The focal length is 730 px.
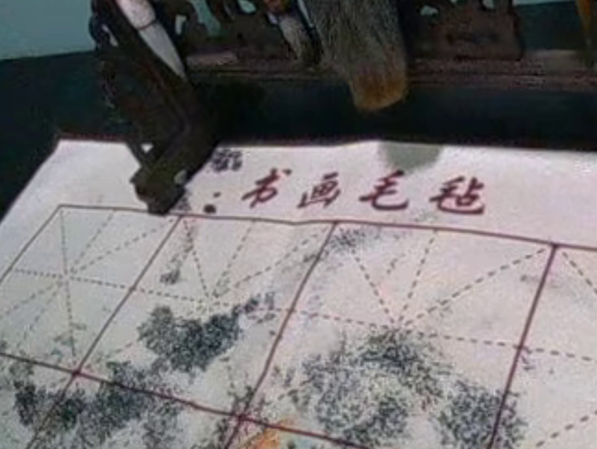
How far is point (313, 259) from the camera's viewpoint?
32.2 cm

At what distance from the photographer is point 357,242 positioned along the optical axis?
31.6cm

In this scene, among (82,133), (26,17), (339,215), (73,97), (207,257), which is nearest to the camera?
(339,215)

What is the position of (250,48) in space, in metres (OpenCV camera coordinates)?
(-0.021, -0.080, 0.340)

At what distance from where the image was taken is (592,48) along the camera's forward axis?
0.789 ft

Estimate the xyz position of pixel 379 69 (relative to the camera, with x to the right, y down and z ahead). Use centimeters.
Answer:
(3.0, -5.6, 26.7)

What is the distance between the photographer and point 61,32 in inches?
22.94

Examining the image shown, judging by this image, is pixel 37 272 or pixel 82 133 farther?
pixel 82 133

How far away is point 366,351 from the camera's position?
277 millimetres

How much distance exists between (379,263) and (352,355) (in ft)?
0.14

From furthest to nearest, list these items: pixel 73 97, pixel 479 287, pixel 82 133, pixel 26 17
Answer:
pixel 26 17 > pixel 73 97 > pixel 82 133 > pixel 479 287

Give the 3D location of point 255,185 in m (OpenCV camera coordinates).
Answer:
(-0.021, -0.019, 0.378)

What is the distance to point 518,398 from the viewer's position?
0.24 meters

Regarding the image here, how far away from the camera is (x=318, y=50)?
12.30 inches

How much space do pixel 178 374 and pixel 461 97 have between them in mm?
186

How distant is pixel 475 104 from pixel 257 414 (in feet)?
0.58

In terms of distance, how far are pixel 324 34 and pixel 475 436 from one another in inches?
5.85

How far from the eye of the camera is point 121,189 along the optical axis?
0.43 m

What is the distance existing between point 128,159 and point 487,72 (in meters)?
0.25

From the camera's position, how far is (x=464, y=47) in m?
0.27

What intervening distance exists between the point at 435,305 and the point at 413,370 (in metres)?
0.03

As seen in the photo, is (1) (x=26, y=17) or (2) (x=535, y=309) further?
(1) (x=26, y=17)

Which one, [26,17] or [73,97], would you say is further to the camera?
[26,17]
